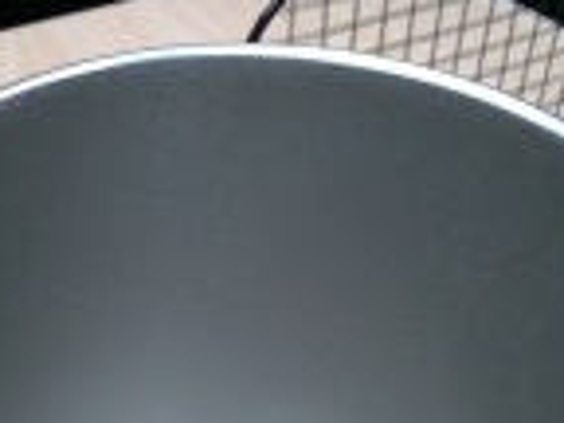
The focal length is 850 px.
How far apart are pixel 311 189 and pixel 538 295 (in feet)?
0.093

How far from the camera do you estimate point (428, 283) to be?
4.11 inches

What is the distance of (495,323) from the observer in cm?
10.0

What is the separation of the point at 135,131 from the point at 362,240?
0.031 m

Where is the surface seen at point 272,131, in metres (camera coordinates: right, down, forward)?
(-0.001, -0.009, 0.101)

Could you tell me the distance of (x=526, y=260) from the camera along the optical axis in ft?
0.314

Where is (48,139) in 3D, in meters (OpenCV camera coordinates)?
(-0.026, -0.008, 0.092)

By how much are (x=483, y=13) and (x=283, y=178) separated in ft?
1.809

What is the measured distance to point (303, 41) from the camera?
58.2cm

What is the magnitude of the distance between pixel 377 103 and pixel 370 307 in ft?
0.094

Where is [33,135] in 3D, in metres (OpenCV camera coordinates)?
(-0.027, -0.008, 0.091)

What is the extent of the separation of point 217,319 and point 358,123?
0.037 m

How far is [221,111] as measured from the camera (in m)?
0.100

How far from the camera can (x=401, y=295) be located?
0.108 m

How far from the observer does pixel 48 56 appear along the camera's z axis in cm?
56.2

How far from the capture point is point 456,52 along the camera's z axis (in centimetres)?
56.5

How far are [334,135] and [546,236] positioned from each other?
0.025 meters

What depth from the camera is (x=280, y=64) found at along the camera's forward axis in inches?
3.83
